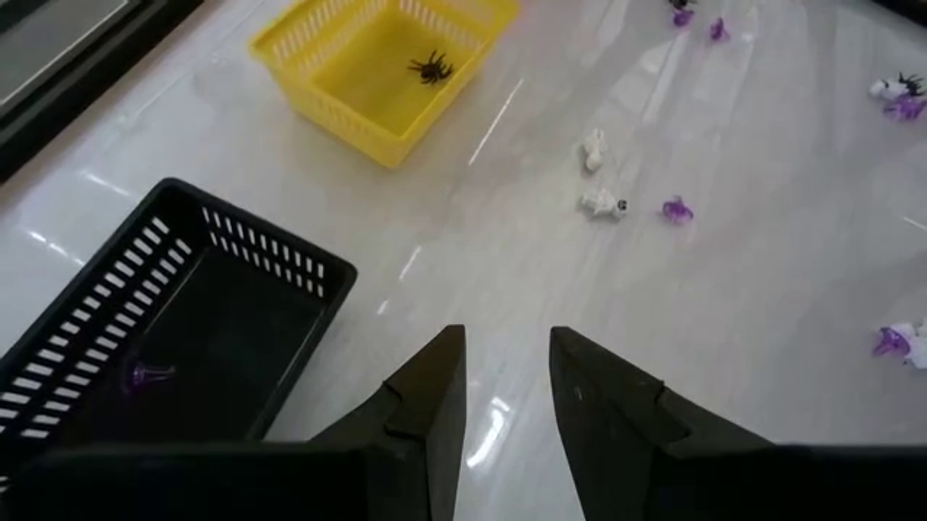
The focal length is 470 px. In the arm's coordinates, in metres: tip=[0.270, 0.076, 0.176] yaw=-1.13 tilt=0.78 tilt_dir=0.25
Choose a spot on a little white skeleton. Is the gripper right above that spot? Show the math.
Little white skeleton: pixel (597, 200)
Spot straight below the gripper: (427, 421)
Offset right in the image ~ 0.117 m
Offset up in the image ~ 0.154 m
Image right, in the arm's axes = (cos(yaw), sin(yaw)) = (cos(-1.13), sin(-1.13)) = (0.427, -0.904)
Image up, in the arm's axes = (-sin(yaw), cos(yaw)) = (0.904, 0.427)
Move = offset right * image right + offset up * image up = 0.117 * (0.427, -0.904) + 0.154 * (0.904, 0.427) = (0.189, -0.040) m
New position = tip + move = (0.270, 0.076) + (0.189, -0.040) = (0.459, 0.036) m
Length of the move = sqrt(0.189**2 + (-0.040)**2) = 0.193 m
Lined up (within 0.02 m)? 0.193 >= 0.02, so no
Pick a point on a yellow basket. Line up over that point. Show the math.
Yellow basket: pixel (336, 49)
Spot straight below the gripper: (427, 421)
Offset right in the image ~ -0.077 m
Offset up in the image ~ 0.258 m
Image right, in the arm's axes = (cos(yaw), sin(yaw)) = (cos(-1.13), sin(-1.13)) = (0.427, -0.904)
Image up, in the arm's axes = (-sin(yaw), cos(yaw)) = (0.904, 0.427)
Move = offset right * image right + offset up * image up = -0.077 * (0.427, -0.904) + 0.258 * (0.904, 0.427) = (0.200, 0.180) m
New position = tip + move = (0.270, 0.076) + (0.200, 0.180) = (0.470, 0.256) m
Length of the move = sqrt(0.200**2 + 0.180**2) = 0.269 m
Lined up before moving (within 0.02 m)? 0.269 >= 0.02, so no
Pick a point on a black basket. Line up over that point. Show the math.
Black basket: pixel (160, 356)
Spot straight below the gripper: (427, 421)
Offset right in the image ~ -0.148 m
Offset up in the image ~ 0.031 m
Image right, in the arm's axes = (cos(yaw), sin(yaw)) = (cos(-1.13), sin(-1.13)) = (0.427, -0.904)
Image up, in the arm's axes = (-sin(yaw), cos(yaw)) = (0.904, 0.427)
Move = offset right * image right + offset up * image up = -0.148 * (0.427, -0.904) + 0.031 * (0.904, 0.427) = (-0.035, 0.147) m
New position = tip + move = (0.270, 0.076) + (-0.035, 0.147) = (0.235, 0.223) m
Length of the move = sqrt((-0.035)**2 + 0.147**2) = 0.151 m
Lined up before moving (within 0.02 m)? 0.151 >= 0.02, so no
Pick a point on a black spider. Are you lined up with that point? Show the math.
Black spider: pixel (436, 71)
Spot straight below the gripper: (427, 421)
Offset right in the image ~ -0.003 m
Offset up in the image ~ 0.254 m
Image right, in the arm's axes = (cos(yaw), sin(yaw)) = (cos(-1.13), sin(-1.13)) = (0.427, -0.904)
Image up, in the arm's axes = (-sin(yaw), cos(yaw)) = (0.904, 0.427)
Move = offset right * image right + offset up * image up = -0.003 * (0.427, -0.904) + 0.254 * (0.904, 0.427) = (0.228, 0.111) m
New position = tip + move = (0.270, 0.076) + (0.228, 0.111) = (0.498, 0.187) m
Length of the move = sqrt(0.228**2 + 0.111**2) = 0.254 m
Lined up (within 0.02 m)? 0.254 >= 0.02, so no
